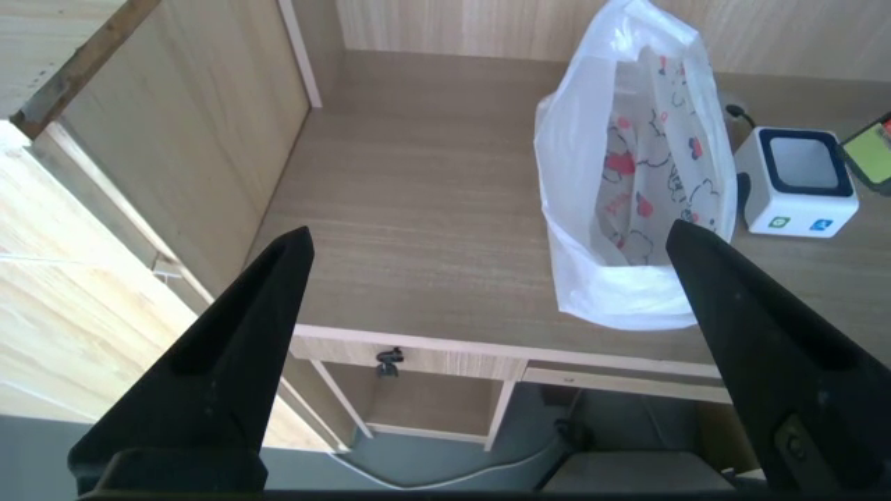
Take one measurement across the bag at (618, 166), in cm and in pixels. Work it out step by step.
Actual size ≈ 16.6 cm
Edges: (540, 176), (732, 153)
Apparent size = √((732 - 540)² + (176 - 153)²) = 193 px
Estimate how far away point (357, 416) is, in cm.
89.2
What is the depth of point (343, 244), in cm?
50.4
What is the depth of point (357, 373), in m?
0.850
